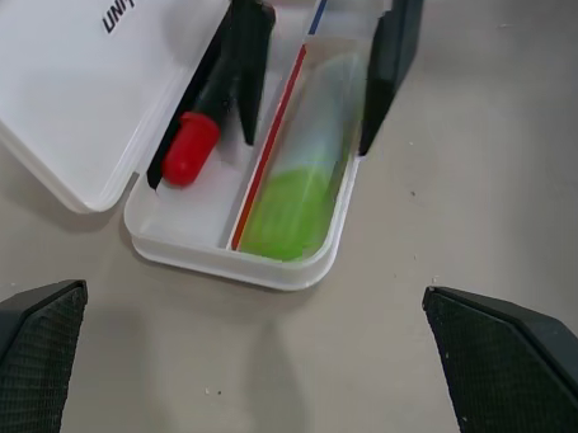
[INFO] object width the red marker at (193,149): 0.017 m
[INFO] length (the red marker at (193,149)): 0.035 m
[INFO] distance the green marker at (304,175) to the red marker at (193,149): 0.053 m
